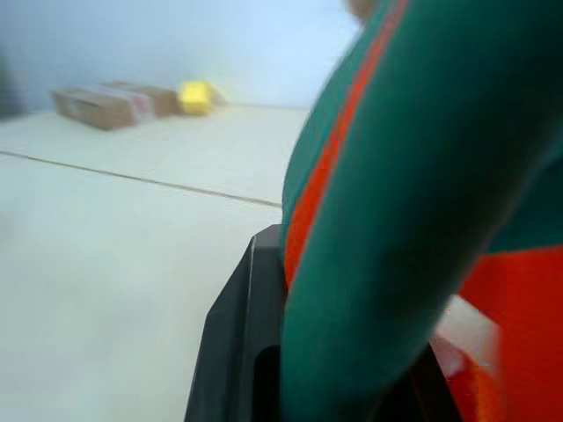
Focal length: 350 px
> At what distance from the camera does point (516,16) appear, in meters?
Close to 0.034 m.
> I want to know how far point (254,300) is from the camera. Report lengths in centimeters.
Looks like 6.4 cm.
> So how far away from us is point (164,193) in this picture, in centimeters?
Its depth is about 36.0 cm.
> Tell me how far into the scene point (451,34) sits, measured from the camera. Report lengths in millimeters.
The depth is 38 mm.
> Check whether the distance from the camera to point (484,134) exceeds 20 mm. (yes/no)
Yes
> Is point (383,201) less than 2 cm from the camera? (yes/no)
No
